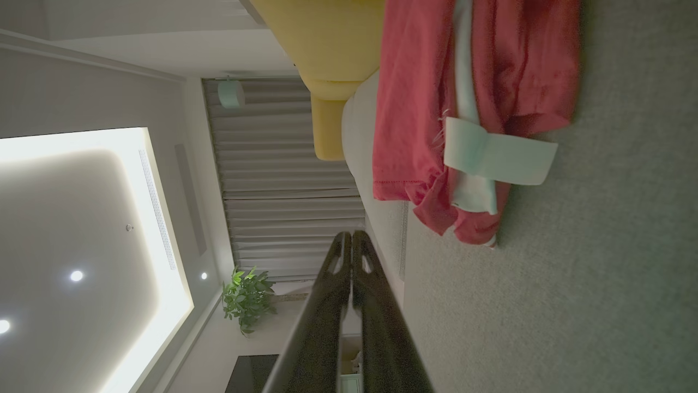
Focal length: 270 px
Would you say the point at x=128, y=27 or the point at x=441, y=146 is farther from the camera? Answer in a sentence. The point at x=128, y=27 lies farther out.
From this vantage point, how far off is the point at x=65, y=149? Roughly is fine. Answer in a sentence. The depth is 6 feet.
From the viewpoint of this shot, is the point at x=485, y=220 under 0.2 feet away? No
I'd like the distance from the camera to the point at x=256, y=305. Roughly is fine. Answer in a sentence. The camera is 11 feet from the point at x=256, y=305.
